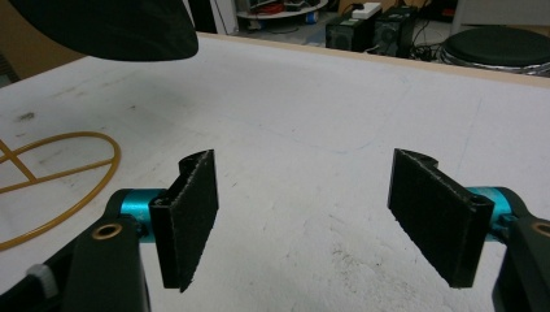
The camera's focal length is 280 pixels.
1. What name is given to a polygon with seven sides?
Heptagon
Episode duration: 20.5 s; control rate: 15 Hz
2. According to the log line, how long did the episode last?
20.5 s
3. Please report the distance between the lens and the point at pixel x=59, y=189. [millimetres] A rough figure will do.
255
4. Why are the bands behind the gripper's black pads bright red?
They aren't red; they're blue-teal.
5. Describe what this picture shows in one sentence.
A gripper with two black, flat-padded fingers is held open over a scuffed white tabletop, with a curved yellow wire-like object on the left, a dark rounded object at the upper left, and electronic equipment in the background.
